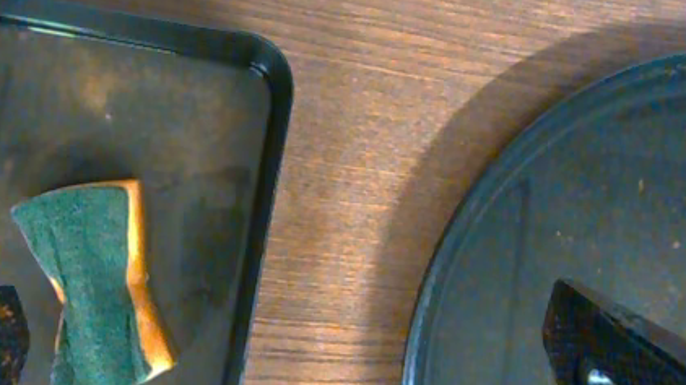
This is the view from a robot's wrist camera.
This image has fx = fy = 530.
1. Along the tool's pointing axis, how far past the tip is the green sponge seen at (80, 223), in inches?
Approx. 4.8 inches
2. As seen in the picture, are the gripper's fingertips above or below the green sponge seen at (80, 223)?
Below
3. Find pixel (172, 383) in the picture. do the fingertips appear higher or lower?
Higher
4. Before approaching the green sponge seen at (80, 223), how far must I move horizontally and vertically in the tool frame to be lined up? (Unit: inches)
Left: 3.7 inches, then down: 2.8 inches
